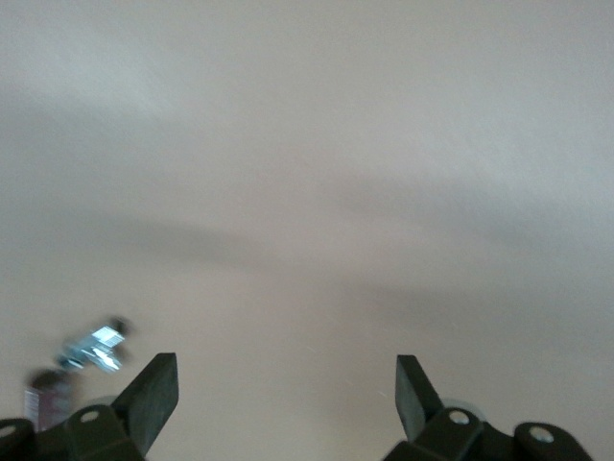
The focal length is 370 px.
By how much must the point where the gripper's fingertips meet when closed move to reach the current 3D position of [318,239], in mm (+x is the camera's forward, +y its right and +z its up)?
(153, 17, 58)

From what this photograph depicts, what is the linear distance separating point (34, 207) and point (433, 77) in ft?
1.110

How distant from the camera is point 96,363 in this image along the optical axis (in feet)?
1.052

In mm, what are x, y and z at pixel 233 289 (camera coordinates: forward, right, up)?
(325, -67, -48)

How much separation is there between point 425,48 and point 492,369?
0.967 feet

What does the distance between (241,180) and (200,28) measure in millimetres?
116

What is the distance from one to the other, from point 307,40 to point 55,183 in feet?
0.757

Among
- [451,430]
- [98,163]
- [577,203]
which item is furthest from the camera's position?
[577,203]

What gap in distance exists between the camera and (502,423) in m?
0.371

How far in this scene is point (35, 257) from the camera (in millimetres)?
312

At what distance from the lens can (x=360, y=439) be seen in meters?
0.368

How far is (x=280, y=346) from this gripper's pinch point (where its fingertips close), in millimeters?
181

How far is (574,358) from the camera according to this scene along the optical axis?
1.170 feet

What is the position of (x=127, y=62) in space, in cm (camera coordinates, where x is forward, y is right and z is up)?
(27.9, -13.8, 13.0)

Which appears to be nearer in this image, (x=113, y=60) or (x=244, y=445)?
(x=113, y=60)

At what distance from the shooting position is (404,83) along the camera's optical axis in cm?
29.0

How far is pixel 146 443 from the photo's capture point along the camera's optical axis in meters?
0.123

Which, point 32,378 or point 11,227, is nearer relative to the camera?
point 11,227

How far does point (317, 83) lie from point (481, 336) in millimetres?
269

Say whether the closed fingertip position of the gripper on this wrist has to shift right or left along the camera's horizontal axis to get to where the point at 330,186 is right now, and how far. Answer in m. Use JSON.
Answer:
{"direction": "right", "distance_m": 0.027}

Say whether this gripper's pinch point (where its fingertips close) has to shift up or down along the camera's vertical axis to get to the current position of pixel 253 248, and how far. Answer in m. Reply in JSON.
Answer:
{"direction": "up", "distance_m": 0.051}

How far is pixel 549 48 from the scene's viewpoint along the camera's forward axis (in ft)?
0.943

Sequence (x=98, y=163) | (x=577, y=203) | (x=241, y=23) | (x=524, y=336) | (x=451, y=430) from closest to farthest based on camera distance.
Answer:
(x=451, y=430) → (x=241, y=23) → (x=98, y=163) → (x=577, y=203) → (x=524, y=336)

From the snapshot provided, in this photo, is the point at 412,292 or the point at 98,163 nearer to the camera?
the point at 98,163

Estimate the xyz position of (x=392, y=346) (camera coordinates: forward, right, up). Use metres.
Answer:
(0.345, 0.077, -0.103)

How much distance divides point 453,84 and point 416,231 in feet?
0.396

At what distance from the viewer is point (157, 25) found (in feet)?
0.897
